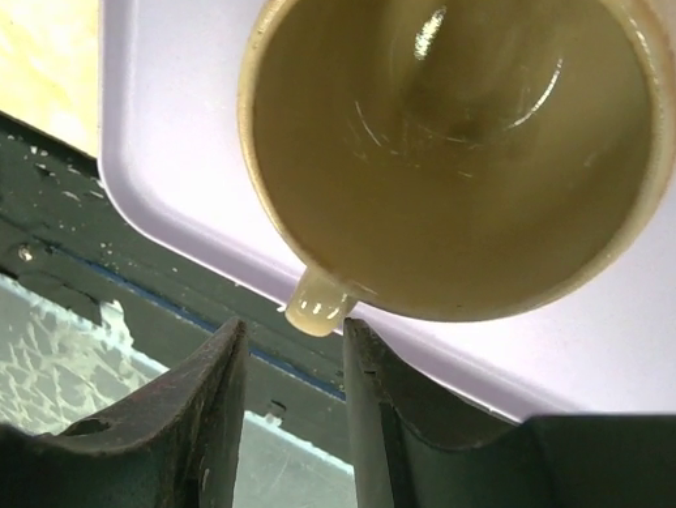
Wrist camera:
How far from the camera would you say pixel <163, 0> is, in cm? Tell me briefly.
19.6 centimeters.

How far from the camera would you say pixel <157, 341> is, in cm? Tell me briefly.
31.1 centimeters.

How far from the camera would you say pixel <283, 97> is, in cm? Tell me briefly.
11.8 centimeters.

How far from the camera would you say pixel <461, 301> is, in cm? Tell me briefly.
12.4 centimeters.

